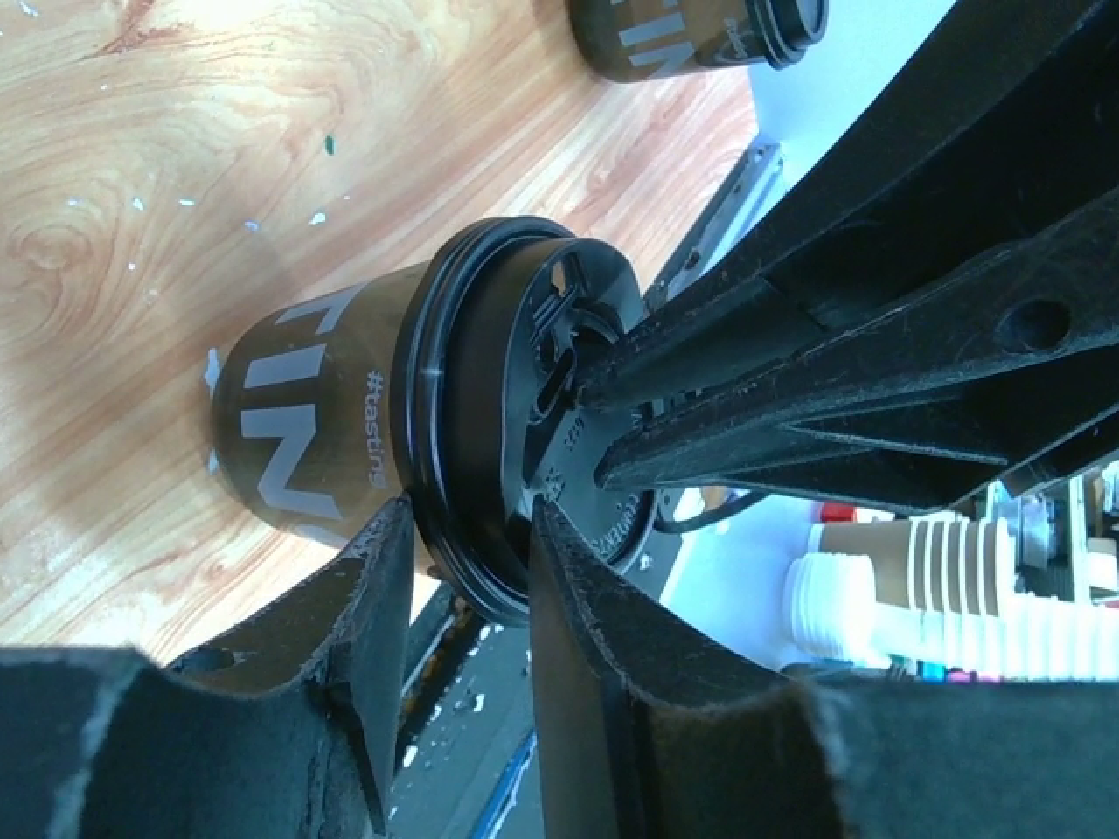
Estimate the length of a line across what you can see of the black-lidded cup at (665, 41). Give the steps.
Actual size ~ 10.8 cm
Endpoints: (577, 41), (817, 41)
Apparent size = 817 - 577 = 240 px
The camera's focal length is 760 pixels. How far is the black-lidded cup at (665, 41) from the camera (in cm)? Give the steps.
Distance = focal length * actual size / apparent size = 760 * 10.8 / 240 = 34.2 cm
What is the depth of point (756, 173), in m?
0.62
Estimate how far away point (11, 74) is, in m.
0.17
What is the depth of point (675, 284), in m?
0.47
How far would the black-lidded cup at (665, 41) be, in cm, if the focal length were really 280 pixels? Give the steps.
Distance = focal length * actual size / apparent size = 280 * 10.8 / 240 = 12.6 cm
